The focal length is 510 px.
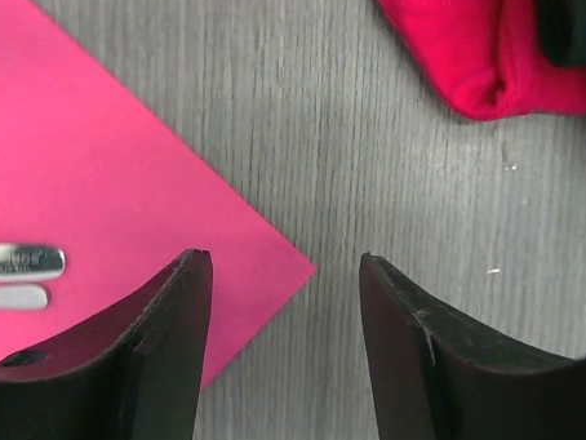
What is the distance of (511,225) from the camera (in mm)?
166

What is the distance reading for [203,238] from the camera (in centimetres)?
17.9

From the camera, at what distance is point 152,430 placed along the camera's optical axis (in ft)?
0.288

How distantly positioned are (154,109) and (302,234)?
6.8 centimetres

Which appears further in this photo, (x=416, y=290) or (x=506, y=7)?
(x=506, y=7)

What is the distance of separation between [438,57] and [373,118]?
1.12 inches

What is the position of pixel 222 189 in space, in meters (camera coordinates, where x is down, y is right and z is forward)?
(-0.011, -0.024, 0.176)

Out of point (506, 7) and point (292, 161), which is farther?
point (292, 161)

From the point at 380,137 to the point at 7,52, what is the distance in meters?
0.137

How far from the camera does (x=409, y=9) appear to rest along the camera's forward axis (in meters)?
0.149

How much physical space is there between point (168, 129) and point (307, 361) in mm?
95

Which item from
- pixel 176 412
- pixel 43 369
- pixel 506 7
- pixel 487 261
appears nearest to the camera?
pixel 43 369

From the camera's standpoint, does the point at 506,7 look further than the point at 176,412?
Yes

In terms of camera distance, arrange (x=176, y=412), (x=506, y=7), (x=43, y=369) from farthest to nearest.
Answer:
(x=506, y=7) → (x=176, y=412) → (x=43, y=369)

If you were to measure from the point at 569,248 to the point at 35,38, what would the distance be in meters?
0.198

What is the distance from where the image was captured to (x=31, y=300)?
0.613ft

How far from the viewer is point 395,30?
0.164 meters

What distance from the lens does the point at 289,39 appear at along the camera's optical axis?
0.169 m

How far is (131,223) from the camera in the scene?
18.2 cm

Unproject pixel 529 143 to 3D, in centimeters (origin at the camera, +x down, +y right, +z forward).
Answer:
(-2.5, 7.7, 16.2)

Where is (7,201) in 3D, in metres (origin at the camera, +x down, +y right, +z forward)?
(-0.007, -0.106, 0.187)

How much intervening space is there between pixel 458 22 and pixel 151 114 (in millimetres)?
105

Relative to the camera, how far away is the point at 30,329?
0.626ft
